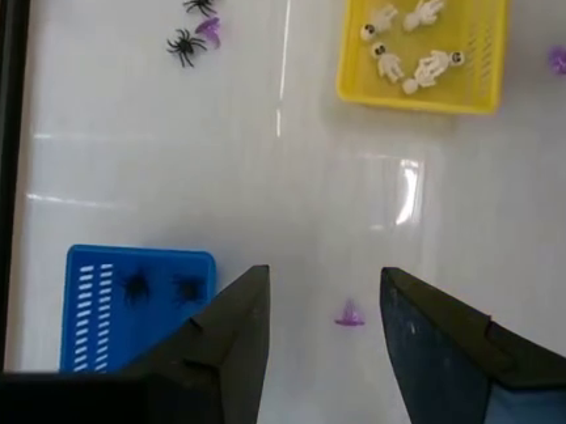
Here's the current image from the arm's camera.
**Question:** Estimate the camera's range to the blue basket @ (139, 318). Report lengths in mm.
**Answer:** 364

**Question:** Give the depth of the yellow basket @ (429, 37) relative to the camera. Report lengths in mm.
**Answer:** 347

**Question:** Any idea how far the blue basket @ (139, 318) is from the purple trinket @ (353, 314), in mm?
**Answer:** 182

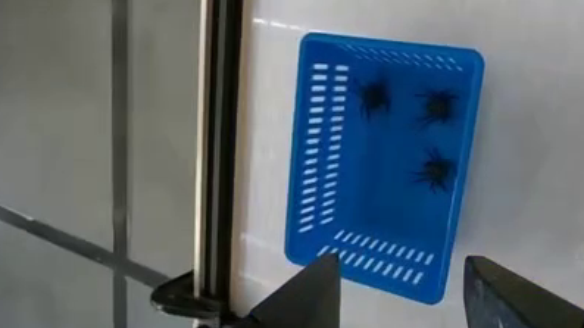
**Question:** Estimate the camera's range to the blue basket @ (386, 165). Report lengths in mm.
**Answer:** 338

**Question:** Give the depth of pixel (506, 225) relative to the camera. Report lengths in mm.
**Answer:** 304

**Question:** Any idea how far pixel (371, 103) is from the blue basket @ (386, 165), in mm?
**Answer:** 45

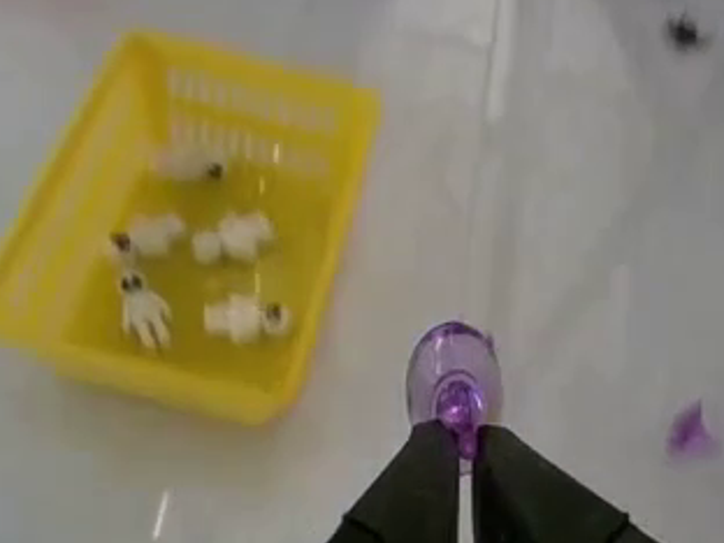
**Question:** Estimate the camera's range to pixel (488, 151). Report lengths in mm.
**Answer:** 393

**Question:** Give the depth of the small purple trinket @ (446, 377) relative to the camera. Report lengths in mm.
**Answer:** 115

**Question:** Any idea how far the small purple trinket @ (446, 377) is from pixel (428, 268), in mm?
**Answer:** 234

